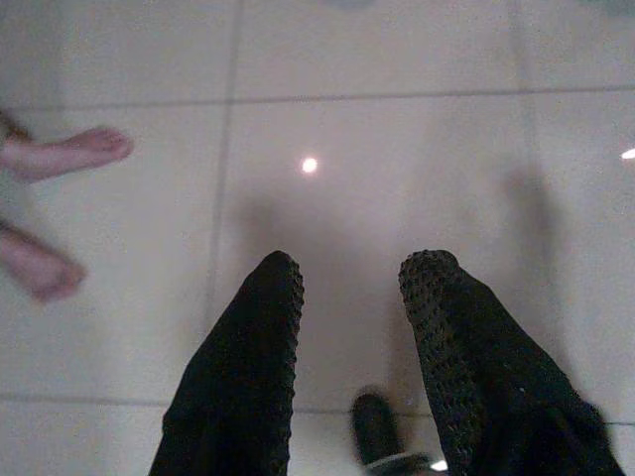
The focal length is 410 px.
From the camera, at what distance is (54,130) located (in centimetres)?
81.7

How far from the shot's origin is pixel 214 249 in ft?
2.291

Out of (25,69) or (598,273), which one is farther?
(25,69)

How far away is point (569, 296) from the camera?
0.619m

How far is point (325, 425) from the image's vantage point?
0.604 metres

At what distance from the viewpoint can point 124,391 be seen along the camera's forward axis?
655 millimetres

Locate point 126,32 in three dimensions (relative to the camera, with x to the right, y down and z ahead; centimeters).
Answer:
(-41.0, -42.8, 84.4)

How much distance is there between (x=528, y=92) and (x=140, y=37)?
0.767 m

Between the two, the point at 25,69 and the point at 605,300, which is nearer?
the point at 605,300

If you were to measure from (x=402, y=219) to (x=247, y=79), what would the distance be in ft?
1.321

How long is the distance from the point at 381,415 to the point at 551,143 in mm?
521

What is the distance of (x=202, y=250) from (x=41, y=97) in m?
0.511

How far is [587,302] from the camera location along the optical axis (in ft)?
2.011

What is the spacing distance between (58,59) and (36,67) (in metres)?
0.051

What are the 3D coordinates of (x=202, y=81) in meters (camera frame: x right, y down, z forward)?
(-0.233, -0.302, 0.789)

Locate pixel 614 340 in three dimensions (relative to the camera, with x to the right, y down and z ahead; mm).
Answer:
(432, 154, 596)

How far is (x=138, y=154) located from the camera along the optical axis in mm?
772

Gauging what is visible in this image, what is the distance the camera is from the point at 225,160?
74.0cm

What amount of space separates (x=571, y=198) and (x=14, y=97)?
109.2cm

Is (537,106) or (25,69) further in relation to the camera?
(25,69)

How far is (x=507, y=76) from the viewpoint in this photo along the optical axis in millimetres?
720
